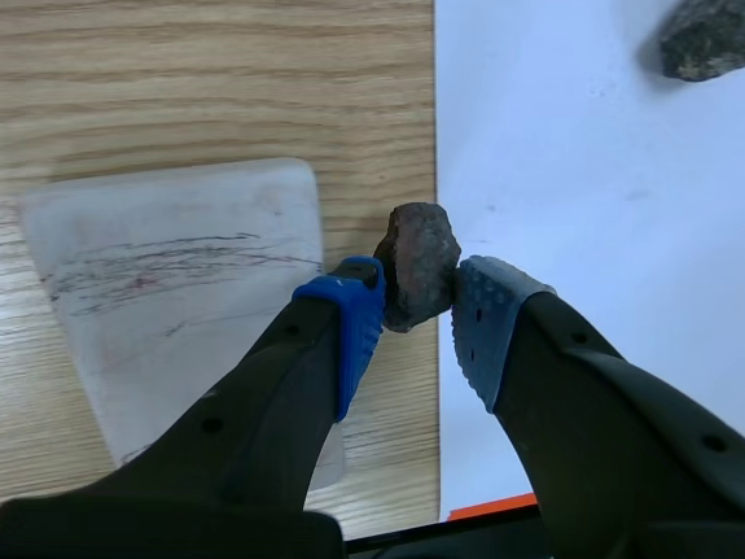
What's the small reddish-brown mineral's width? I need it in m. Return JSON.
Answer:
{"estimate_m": 0.021}
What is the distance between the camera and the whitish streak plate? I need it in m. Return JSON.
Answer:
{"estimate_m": 0.123}
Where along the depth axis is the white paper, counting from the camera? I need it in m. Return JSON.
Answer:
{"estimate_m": 0.134}
